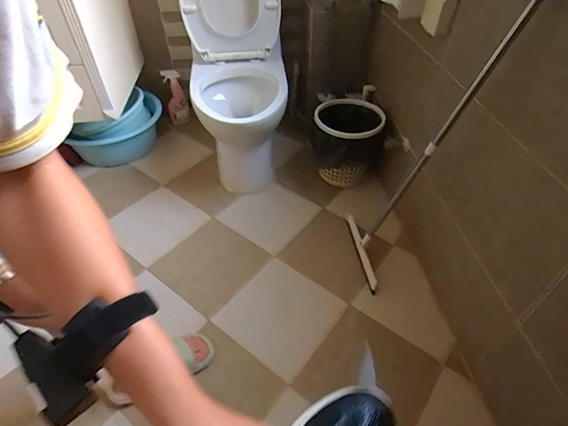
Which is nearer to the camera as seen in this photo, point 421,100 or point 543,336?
point 543,336

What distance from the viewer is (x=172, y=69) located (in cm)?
155.5

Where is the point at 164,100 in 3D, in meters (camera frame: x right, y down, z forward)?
(-0.533, -0.508, 1.625)

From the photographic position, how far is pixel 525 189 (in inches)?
33.73

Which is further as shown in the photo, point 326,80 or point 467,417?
point 326,80

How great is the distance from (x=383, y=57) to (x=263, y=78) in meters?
0.432

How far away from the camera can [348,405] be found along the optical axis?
15.90 inches

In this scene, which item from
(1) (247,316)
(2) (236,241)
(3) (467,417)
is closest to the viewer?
(3) (467,417)

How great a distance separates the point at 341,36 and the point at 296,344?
112.4 cm

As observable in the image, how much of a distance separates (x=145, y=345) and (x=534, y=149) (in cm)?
84.5

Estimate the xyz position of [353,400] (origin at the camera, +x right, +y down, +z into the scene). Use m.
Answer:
(0.081, 0.215, 0.409)

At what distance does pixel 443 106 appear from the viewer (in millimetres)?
1014

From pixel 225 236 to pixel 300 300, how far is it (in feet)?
1.168

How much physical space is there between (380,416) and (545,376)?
0.570 m

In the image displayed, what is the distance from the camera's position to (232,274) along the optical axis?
117.9 centimetres

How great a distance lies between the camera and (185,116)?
1624 millimetres

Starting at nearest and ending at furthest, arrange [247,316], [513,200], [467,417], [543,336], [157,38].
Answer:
[543,336], [467,417], [513,200], [247,316], [157,38]

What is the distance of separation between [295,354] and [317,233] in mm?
416

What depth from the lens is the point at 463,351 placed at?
902 millimetres

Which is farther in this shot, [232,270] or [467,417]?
[232,270]

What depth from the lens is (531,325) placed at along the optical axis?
29.61 inches

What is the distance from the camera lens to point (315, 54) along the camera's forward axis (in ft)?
5.019

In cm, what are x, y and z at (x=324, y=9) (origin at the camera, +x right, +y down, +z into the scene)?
(15.8, -79.7, 139.9)
